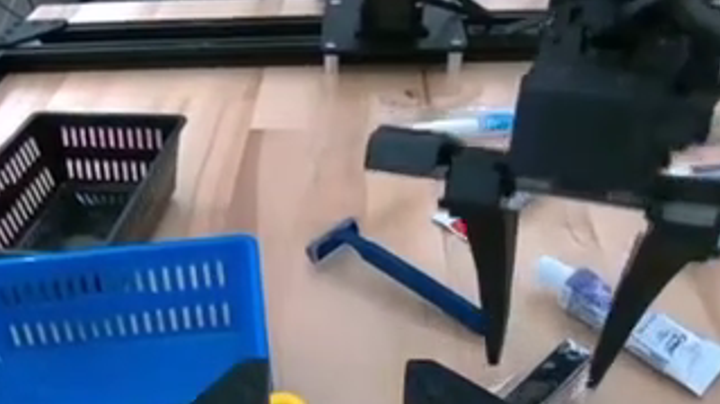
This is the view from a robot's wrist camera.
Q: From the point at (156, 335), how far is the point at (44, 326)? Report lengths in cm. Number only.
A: 5.8
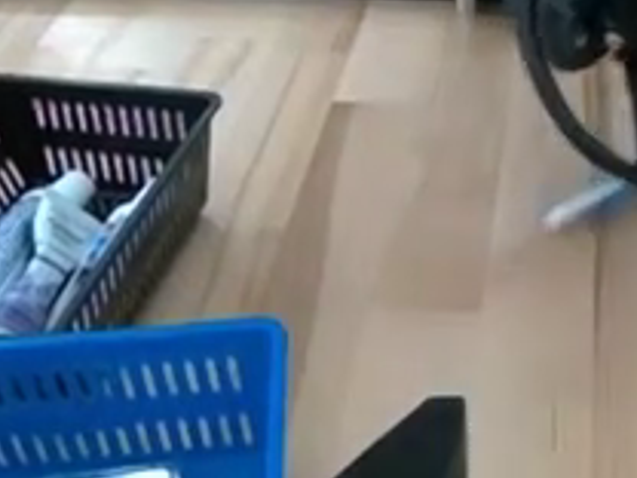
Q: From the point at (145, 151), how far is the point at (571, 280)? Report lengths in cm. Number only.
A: 19.9
